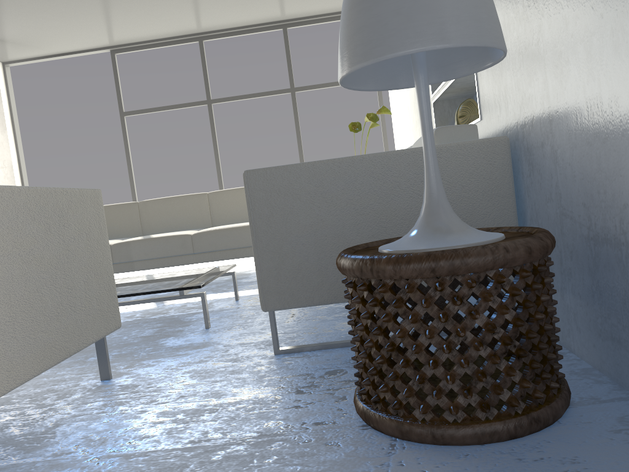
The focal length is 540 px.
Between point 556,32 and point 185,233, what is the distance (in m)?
2.91

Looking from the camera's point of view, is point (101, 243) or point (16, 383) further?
point (101, 243)

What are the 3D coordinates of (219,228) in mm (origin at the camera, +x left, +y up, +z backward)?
(648, 52, -3719)

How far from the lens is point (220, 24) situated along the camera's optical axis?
591cm

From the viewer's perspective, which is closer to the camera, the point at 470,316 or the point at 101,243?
the point at 470,316

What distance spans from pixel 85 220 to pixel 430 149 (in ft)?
3.26

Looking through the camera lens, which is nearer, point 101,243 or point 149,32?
point 101,243

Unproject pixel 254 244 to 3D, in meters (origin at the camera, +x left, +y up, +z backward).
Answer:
(0.18, -0.03, -1.67)

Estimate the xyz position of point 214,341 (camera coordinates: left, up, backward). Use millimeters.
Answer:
(376, -394, -2039)

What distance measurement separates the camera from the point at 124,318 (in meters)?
2.82

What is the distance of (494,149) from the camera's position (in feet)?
5.27

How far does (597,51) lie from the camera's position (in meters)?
1.07

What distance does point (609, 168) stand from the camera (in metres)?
1.08

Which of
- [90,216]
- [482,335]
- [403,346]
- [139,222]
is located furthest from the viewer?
[139,222]

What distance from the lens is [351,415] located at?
118cm

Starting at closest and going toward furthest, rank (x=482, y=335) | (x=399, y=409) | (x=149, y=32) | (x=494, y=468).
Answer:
(x=494, y=468) < (x=482, y=335) < (x=399, y=409) < (x=149, y=32)

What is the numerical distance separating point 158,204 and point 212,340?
98.2 inches

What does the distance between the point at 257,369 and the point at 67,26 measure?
505 centimetres

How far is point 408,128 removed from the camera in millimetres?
4029

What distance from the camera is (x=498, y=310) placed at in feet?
3.20

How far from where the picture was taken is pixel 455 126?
1.70 m

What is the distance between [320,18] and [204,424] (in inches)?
220

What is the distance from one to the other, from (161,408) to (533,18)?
1.37 metres
